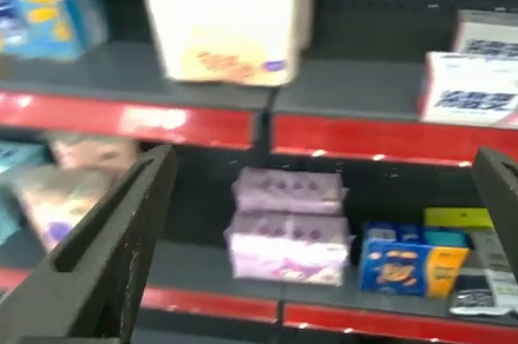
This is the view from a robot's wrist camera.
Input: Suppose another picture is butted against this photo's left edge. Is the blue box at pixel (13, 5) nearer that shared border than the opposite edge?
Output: yes
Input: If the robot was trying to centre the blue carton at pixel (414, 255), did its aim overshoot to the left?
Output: yes
